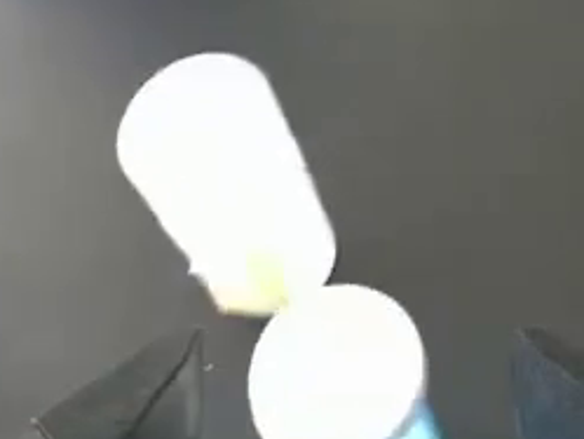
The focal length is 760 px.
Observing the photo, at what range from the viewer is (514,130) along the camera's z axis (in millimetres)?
200

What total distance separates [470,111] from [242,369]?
0.303 ft

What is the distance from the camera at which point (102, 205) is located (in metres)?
0.225

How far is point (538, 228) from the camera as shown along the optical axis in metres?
0.184

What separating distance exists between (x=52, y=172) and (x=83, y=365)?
0.070m

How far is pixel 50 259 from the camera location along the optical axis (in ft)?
0.717

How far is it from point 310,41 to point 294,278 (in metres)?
0.092

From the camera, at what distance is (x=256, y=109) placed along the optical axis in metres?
0.149

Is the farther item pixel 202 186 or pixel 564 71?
pixel 564 71

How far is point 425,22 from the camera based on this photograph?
23.0cm

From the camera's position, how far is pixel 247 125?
147mm

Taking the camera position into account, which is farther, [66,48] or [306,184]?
[66,48]

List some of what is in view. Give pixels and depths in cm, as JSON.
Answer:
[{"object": "white-capped yellowish bottle", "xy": [226, 181], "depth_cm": 14.8}, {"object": "white cap", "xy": [350, 395], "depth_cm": 11.5}]

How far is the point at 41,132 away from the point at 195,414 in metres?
0.173

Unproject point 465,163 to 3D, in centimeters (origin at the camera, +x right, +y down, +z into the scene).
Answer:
(4.5, -1.5, 19.9)

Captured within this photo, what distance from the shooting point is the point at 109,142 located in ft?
0.780

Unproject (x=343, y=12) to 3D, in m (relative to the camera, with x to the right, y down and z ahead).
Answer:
(0.016, -0.065, 0.241)

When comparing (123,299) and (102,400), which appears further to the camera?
(123,299)
